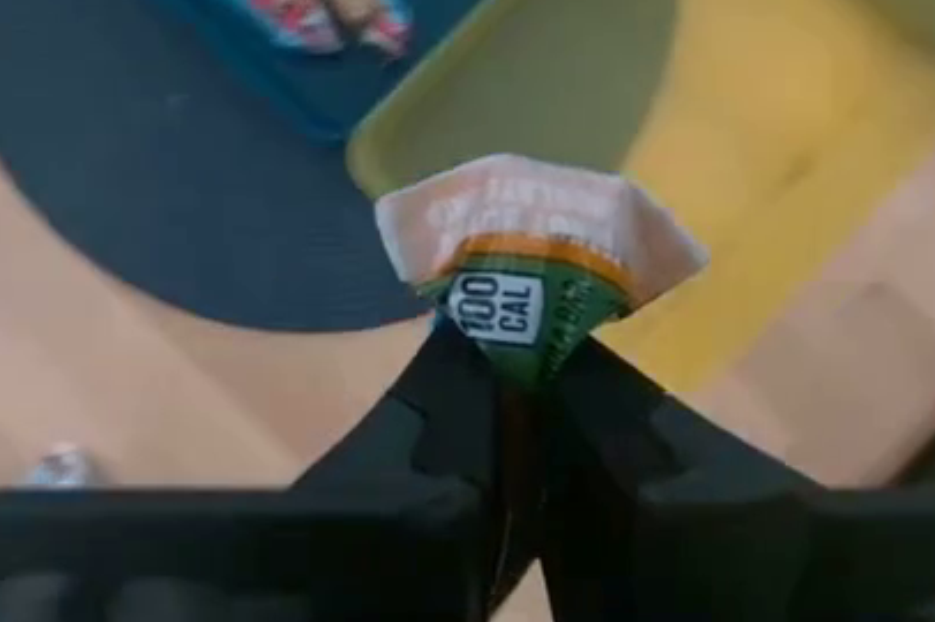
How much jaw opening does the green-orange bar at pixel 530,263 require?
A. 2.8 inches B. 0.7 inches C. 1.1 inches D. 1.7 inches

C

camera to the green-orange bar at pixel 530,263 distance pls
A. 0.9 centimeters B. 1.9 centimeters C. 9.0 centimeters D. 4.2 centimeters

C

